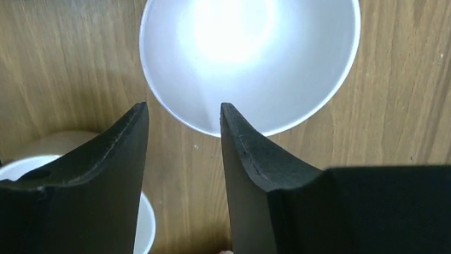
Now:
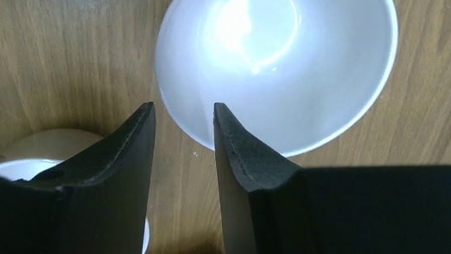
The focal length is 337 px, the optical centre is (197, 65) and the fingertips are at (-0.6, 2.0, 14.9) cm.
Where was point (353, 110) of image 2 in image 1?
[328, 87]
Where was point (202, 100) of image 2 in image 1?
[197, 94]
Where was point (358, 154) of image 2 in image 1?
[353, 133]
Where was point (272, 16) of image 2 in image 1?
[250, 7]
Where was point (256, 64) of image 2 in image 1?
[240, 54]
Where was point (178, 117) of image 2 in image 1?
[175, 112]
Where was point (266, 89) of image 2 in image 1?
[252, 76]
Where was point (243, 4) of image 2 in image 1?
out of view
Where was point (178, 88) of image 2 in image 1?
[169, 84]
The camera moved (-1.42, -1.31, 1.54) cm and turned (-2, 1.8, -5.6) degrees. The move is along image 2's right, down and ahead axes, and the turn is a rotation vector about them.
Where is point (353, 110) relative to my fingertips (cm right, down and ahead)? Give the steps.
Match in image 1: (328, 87)
Lens distortion: small
With the camera's turn undone = (328, 87) rotated by (2, -1.8, 5.6) degrees = (314, 87)
Disparity in x = 314 - 353 = -39 px
Pixels from centre = 314 - 197 = 117 px
Depth = (focal length * move right - pixels from centre * move ahead) / disparity = (337 * (-1.42) - 117 * 1.54) / (-39) = (-478.54 - 180.18) / (-39) = -658.72 / (-39) = 16.9 cm
Right of the camera = (x - centre x) * depth / focal length = (353 - 197) * 16.9 / 337 = 7.8 cm
Down from the camera = (y - centre y) * depth / focal length = (110 - 65) * 16.9 / 337 = 2.3 cm
From the fingertips = (right, down, depth) - fingertips = (7.8, 2.3, 16.9) - (-0.6, 2.0, 14.9) = (8.4, 0.3, 2.0) cm
If I closed now, would that point be between the fingertips? no
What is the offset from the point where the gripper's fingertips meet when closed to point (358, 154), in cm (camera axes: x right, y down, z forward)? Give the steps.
Match in image 1: (353, 133)
Lens distortion: small
With the camera's turn undone = (353, 133) rotated by (2, -1.8, 5.6) degrees = (333, 134)
Disparity in x = 333 - 358 = -25 px
Pixels from centre = 333 - 197 = 136 px
Depth = (focal length * move right - pixels from centre * move ahead) / disparity = (337 * (-1.42) - 136 * 1.54) / (-25) = (-478.54 - 209.44) / (-25) = -687.98 / (-25) = 27.5 cm
Right of the camera: about 13.3 cm
Down from the camera: about 7.3 cm
From the fingertips = (right, down, depth) - fingertips = (13.3, 7.3, 27.5) - (-0.6, 2.0, 14.9) = (13.9, 5.3, 12.6) cm
If I closed now, would that point be between the fingertips? no
